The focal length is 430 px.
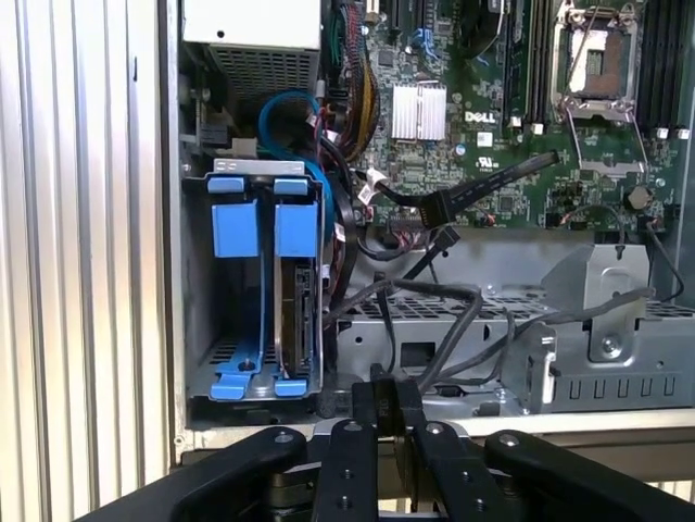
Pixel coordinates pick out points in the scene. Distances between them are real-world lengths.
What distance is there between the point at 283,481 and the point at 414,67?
328mm

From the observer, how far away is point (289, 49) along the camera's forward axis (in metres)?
0.20

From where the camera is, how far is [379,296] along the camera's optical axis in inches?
11.29

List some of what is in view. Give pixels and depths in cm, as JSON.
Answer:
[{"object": "disk", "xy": [294, 315], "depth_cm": 22.6}]

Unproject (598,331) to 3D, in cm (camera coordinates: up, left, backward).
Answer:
(-4.6, -17.8, -30.3)

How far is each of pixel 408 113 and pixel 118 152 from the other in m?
0.24

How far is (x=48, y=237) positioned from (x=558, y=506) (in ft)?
1.28

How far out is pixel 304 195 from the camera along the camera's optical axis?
8.34 inches

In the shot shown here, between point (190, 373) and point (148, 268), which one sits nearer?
point (190, 373)

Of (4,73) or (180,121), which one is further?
(4,73)

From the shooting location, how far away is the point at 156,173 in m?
0.35

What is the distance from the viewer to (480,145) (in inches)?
14.11

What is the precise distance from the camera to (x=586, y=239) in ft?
1.29

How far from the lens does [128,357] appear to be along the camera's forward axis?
1.190 ft

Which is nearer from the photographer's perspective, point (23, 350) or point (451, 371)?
point (451, 371)

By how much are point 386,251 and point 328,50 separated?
0.516ft

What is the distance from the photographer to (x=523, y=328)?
266mm

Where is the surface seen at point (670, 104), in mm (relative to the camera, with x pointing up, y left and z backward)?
(139, -279, -367)
